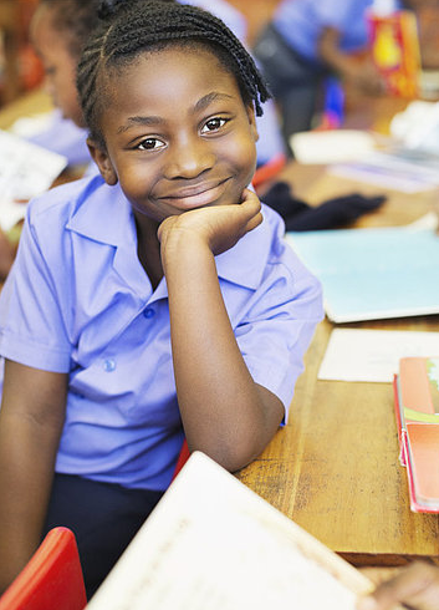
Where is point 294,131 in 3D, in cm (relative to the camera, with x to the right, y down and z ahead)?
(35, -82, 358)

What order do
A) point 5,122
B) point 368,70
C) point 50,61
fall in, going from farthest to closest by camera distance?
point 368,70 → point 5,122 → point 50,61

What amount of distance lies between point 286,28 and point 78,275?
311 centimetres

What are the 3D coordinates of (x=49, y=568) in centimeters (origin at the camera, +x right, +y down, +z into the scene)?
(-15, 23, 66)

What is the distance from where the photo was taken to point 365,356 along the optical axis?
107cm

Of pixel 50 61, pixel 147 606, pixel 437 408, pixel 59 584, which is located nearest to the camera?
pixel 147 606

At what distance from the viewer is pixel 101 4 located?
3.54 feet

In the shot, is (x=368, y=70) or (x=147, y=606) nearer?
(x=147, y=606)

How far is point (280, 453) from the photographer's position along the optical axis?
2.82 ft

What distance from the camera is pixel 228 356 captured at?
0.80 meters

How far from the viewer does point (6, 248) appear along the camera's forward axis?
4.46ft

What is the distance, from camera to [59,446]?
1.06 m

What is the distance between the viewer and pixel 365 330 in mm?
1149

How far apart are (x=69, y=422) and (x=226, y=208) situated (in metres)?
0.38

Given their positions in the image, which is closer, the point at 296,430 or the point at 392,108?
the point at 296,430

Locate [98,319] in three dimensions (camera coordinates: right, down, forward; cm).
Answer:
(-16, 2, 99)

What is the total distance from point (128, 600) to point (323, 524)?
0.26 meters

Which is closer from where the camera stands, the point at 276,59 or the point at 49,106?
the point at 49,106

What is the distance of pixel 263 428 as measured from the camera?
33.0 inches

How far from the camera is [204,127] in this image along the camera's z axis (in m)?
0.88

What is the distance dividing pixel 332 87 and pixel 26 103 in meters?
1.74

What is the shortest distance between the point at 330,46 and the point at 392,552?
323 centimetres

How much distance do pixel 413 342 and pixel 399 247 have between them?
0.35 metres
